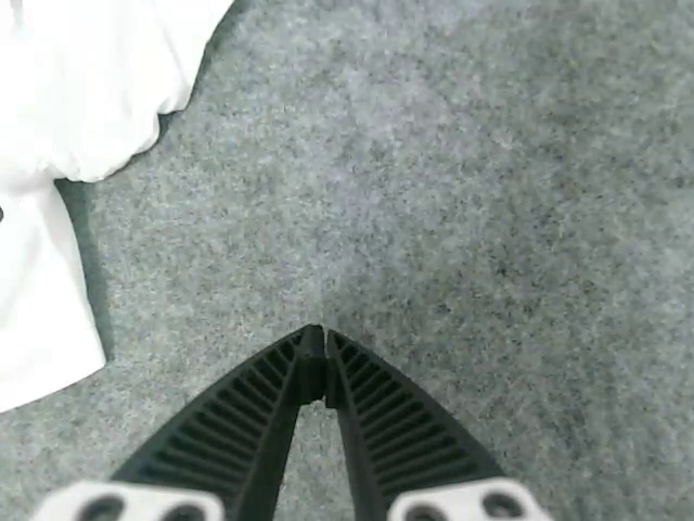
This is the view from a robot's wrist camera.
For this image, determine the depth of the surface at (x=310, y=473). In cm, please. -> 13.8 cm
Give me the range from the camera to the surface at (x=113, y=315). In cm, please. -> 14.7 cm
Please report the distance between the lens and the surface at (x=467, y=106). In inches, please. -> 5.8 in
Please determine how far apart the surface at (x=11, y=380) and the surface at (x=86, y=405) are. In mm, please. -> 24 mm
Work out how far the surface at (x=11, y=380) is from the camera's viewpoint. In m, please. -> 0.145 m
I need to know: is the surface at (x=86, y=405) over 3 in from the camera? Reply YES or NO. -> YES
